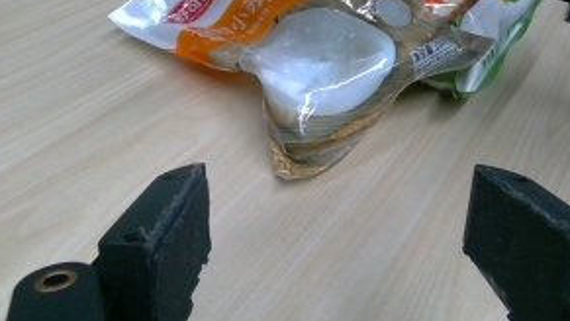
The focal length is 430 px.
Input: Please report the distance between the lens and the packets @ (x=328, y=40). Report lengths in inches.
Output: Its depth is about 9.9 inches.
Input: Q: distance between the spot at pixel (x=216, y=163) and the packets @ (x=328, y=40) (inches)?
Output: 3.9 inches or so.
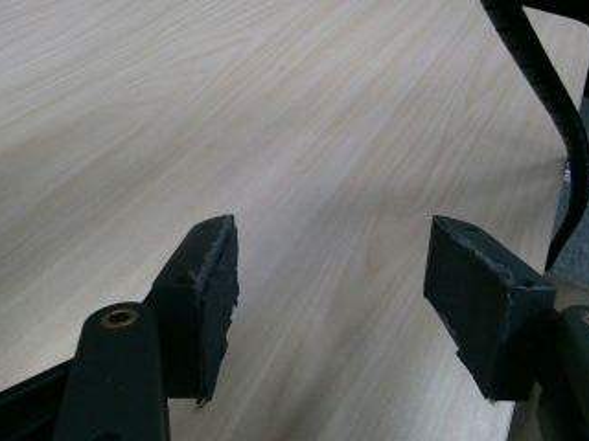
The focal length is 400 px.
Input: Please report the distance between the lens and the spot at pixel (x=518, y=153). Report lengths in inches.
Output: Its depth is about 9.4 inches.
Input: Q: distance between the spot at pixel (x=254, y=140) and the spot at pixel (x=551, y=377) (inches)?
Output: 7.6 inches or so.
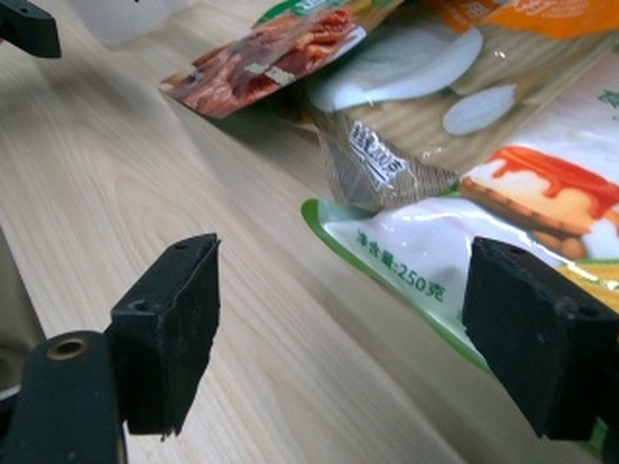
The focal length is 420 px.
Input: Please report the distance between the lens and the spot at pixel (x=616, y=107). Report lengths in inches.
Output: Its depth is about 6.2 inches.
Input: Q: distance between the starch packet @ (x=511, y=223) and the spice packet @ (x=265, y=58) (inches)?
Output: 6.3 inches or so.
